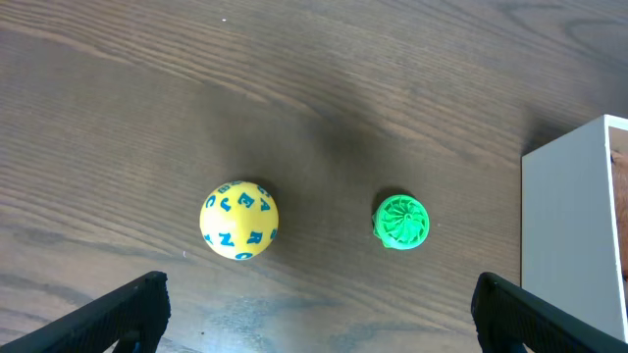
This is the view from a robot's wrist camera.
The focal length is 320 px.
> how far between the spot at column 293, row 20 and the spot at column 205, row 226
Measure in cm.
27.9
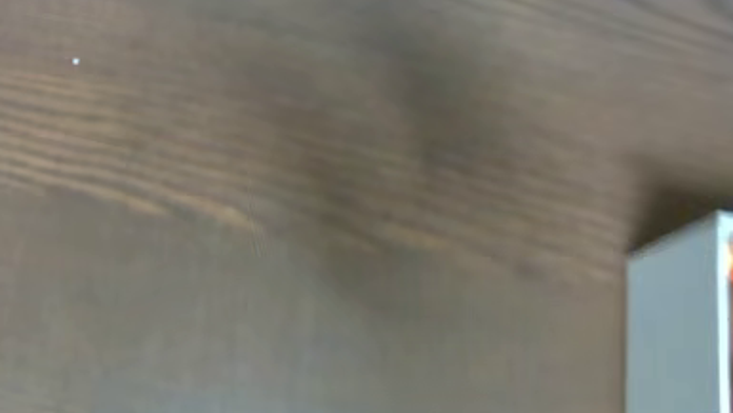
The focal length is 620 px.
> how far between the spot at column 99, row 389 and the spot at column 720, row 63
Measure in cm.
47.9
